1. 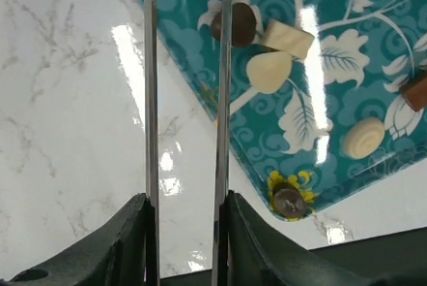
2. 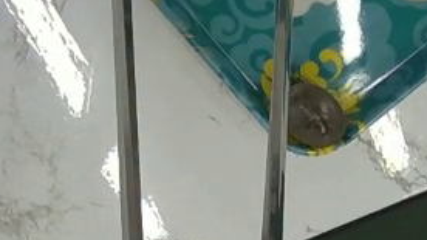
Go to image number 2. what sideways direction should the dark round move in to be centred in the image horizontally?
left

